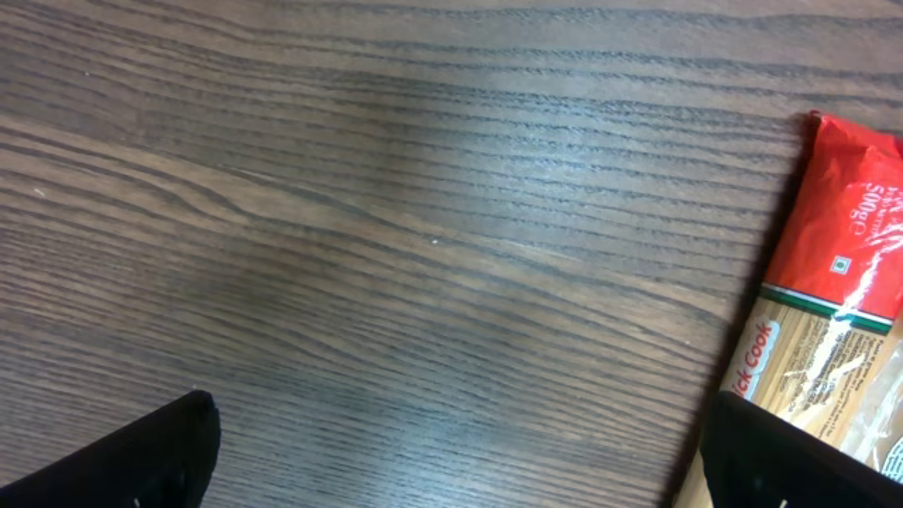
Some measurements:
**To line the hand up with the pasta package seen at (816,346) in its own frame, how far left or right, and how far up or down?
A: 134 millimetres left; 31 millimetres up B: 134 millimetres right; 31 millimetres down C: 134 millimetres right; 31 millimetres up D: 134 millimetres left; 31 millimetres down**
B

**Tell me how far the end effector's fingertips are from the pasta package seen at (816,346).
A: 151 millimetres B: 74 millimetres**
A

